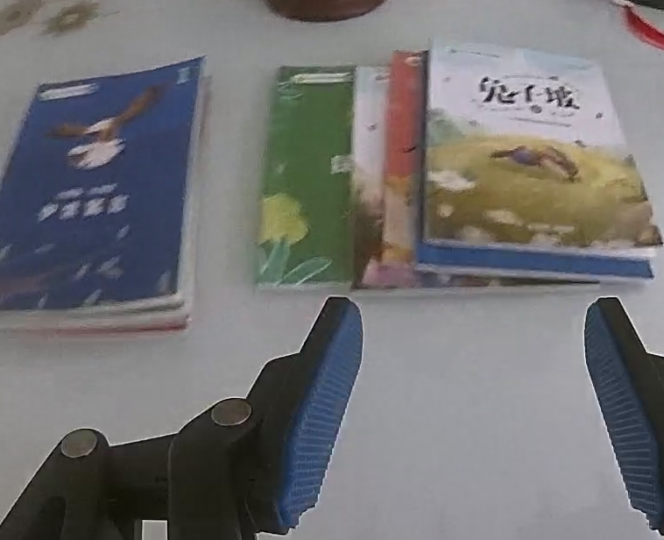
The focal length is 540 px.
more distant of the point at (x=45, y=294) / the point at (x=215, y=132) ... the point at (x=215, y=132)
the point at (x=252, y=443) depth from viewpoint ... 3.2 in
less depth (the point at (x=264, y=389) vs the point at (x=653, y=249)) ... the point at (x=264, y=389)
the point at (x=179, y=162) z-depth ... 14.1 in
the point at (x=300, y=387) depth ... 3.7 in
